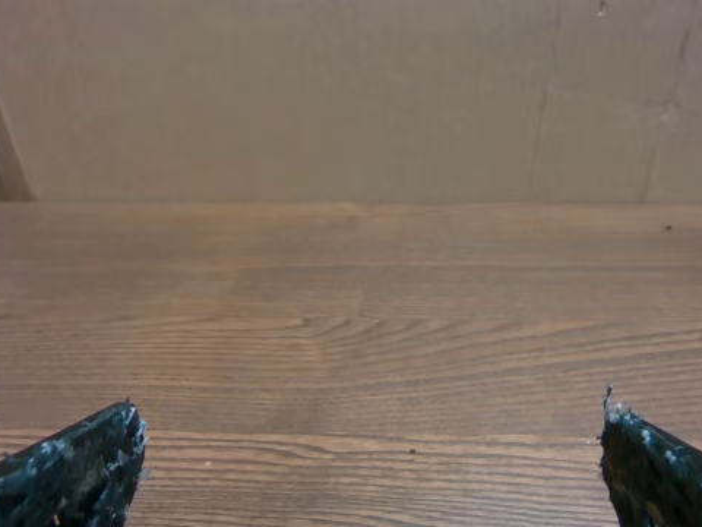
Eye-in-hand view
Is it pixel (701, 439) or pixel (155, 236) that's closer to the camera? Pixel (701, 439).
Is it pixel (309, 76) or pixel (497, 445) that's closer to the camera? Pixel (497, 445).
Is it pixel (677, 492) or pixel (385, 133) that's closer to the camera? Pixel (677, 492).
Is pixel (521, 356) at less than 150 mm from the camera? No.
